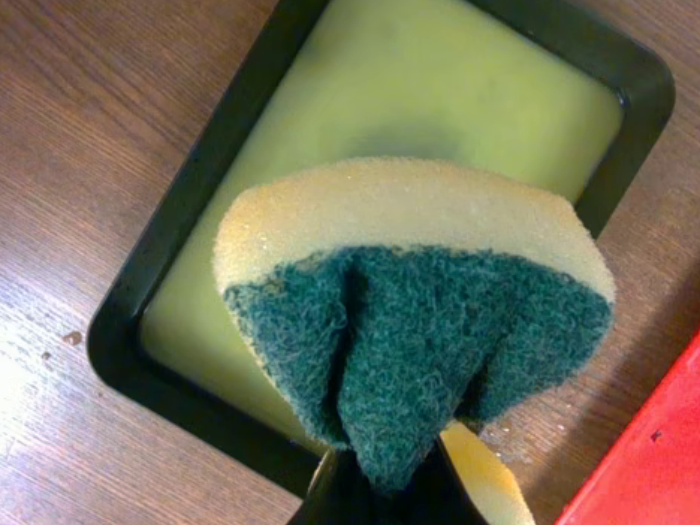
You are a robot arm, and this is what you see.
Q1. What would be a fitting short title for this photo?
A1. Sponge Over a Tray of Liquid

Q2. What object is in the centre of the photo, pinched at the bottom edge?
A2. A sponge with a green scouring side

Q3. From the camera, how far is the point at 673,307? A rough figure will do.
A3. Measured from the camera, the point at 673,307 is 26 centimetres away.

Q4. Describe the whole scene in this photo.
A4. A gripper holds a pale yellow and dark green sponge above a dark rectangular tray containing yellowish-green liquid. The tray sits on a brown wood-grain surface with a few small wet spots or crumbs. Part of a bright red object shows at the lower right.

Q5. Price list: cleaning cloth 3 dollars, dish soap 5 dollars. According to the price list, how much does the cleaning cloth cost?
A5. 3 dollars

Q6. What distance is the point at 204,29 from the camera at? A rough figure will do.
A6. Relative to the camera, the point at 204,29 sits at a depth of 28 centimetres.

Q7. What's the depth to the point at 516,446? A rough figure will do.
A7. The range from the camera to the point at 516,446 is 27 centimetres.

Q8. the depth at the sponge at 415,275? A rough figure will do.
A8. The sponge at 415,275 is at a depth of 6 centimetres.

